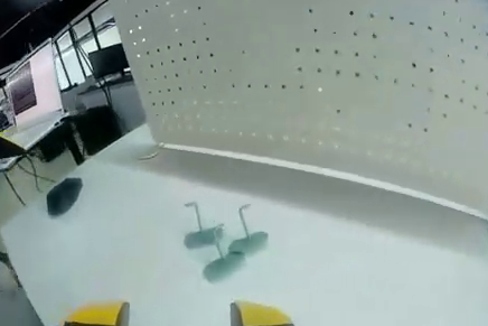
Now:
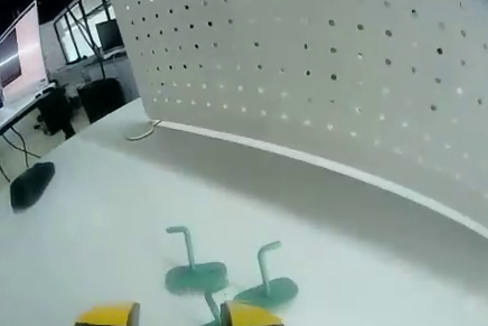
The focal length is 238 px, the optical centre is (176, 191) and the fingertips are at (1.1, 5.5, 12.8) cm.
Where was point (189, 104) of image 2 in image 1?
[193, 129]
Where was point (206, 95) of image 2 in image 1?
[204, 121]
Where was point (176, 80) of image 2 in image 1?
[180, 110]
